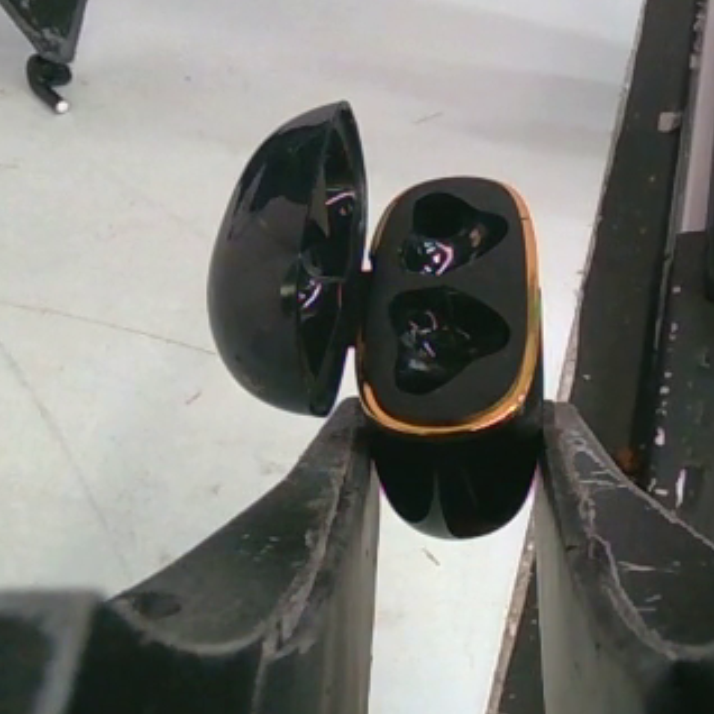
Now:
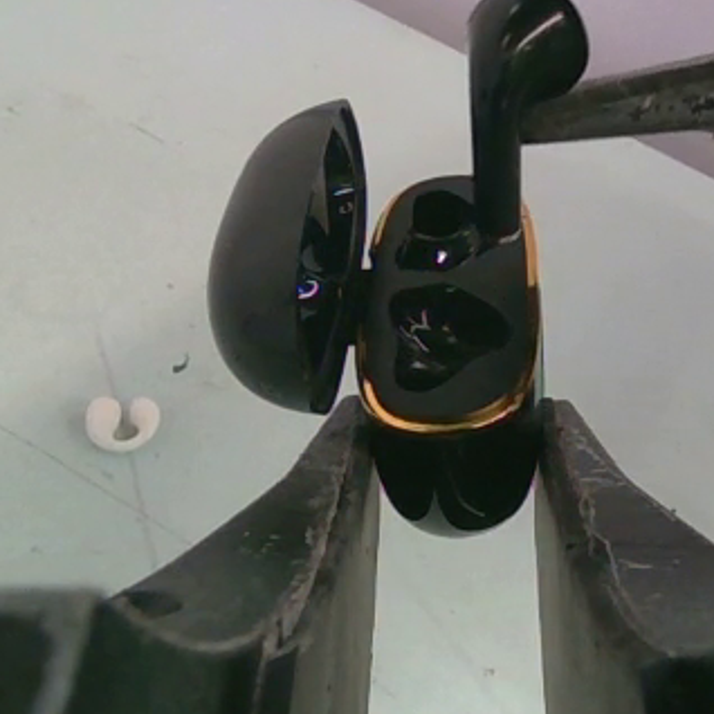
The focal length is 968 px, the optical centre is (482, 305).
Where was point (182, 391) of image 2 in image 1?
out of view
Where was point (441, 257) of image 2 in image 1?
moved
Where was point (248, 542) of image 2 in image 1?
on the gripper
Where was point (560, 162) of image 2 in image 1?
out of view
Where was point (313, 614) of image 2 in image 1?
on the gripper
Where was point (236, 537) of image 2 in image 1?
on the gripper
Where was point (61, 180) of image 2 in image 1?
out of view
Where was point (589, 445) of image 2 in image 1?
on the gripper
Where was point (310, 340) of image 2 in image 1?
on the gripper
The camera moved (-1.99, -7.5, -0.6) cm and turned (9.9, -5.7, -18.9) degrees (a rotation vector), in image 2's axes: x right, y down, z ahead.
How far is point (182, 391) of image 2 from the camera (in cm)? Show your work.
In image 1: out of view, so can't triangulate
Depth ≈ 40.2 cm
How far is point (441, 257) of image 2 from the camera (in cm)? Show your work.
In image 1: it moved, so can't triangulate
Depth ≈ 12.8 cm
